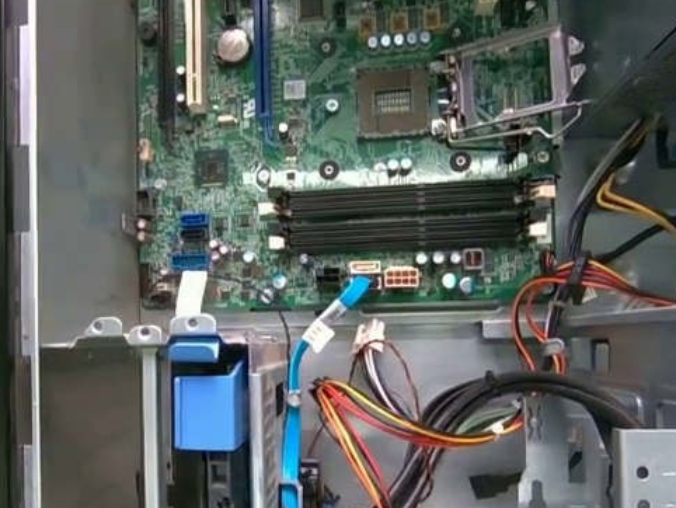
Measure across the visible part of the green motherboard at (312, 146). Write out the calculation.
Real size ≈ 24.1 cm
Opposite edges: (139, 146), (551, 146)
Size in pixels = 551 - 139 = 412 px
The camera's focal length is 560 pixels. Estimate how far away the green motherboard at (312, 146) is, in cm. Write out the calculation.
Depth = focal length × real size / size in pixels = 560 × 24.1 / 412 = 32.8 cm
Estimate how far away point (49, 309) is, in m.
0.256
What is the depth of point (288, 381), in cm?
28.0
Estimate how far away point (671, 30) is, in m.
0.207
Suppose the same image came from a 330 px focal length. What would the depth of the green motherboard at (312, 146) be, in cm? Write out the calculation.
Depth = focal length × real size / size in pixels = 330 × 24.1 / 412 = 19.3 cm
